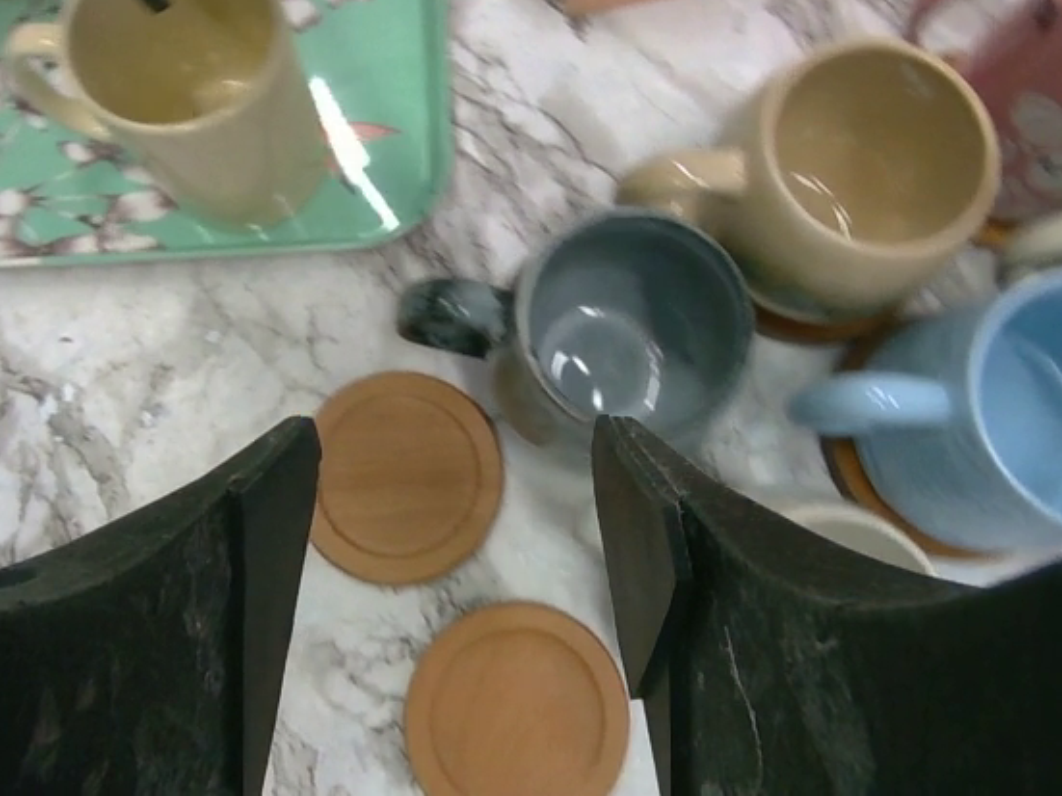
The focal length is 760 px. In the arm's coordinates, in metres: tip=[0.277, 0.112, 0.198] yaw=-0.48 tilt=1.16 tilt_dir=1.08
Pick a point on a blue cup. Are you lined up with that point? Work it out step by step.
Blue cup: at (1026, 409)
Where the gripper would land if lowered vertically: (457, 496)
Gap right in the image ≈ 0.245 m
Gap up in the image ≈ 0.033 m
Image right, in the arm's axes = (cos(yaw), sin(yaw)) = (cos(-0.48), sin(-0.48)) = (0.887, -0.462)
Image up, in the arm's axes = (-sin(yaw), cos(yaw)) = (0.462, 0.887)
Move = gap right × image right + gap up × image up = 0.245 × (0.887, -0.462) + 0.033 × (0.462, 0.887) = (0.233, -0.084) m
Goal = tip + move = (0.277, 0.112) + (0.233, -0.084) = (0.510, 0.028) m
Distance to move = √(0.233² + (-0.084)²) = 0.248 m
Lined up (within 0.02 m)? 0.248 ≥ 0.02, so no
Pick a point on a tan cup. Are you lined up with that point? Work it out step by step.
Tan cup: at (872, 160)
Where the gripper would land if lowered vertically: (457, 496)
Gap right in the image ≈ 0.177 m
Gap up in the image ≈ 0.135 m
Image right, in the arm's axes = (cos(yaw), sin(yaw)) = (cos(-0.48), sin(-0.48)) = (0.887, -0.462)
Image up, in the arm's axes = (-sin(yaw), cos(yaw)) = (0.462, 0.887)
Move = gap right × image right + gap up × image up = 0.177 × (0.887, -0.462) + 0.135 × (0.462, 0.887) = (0.219, 0.038) m
Goal = tip + move = (0.277, 0.112) + (0.219, 0.038) = (0.496, 0.150) m
Distance to move = √(0.219² + 0.038²) = 0.222 m
Lined up (within 0.02 m)? 0.222 ≥ 0.02, so no
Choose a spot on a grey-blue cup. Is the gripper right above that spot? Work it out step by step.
Grey-blue cup: at (623, 324)
Where the gripper would land if lowered vertically: (457, 496)
Gap right in the image ≈ 0.073 m
Gap up in the image ≈ 0.073 m
Image right, in the arm's axes = (cos(yaw), sin(yaw)) = (cos(-0.48), sin(-0.48)) = (0.887, -0.462)
Image up, in the arm's axes = (-sin(yaw), cos(yaw)) = (0.462, 0.887)
Move = gap right × image right + gap up × image up = 0.073 × (0.887, -0.462) + 0.073 × (0.462, 0.887) = (0.098, 0.031) m
Goal = tip + move = (0.277, 0.112) + (0.098, 0.031) = (0.375, 0.143) m
Distance to move = √(0.098² + 0.031²) = 0.103 m
Lined up (within 0.02 m)? 0.103 ≥ 0.02, so no
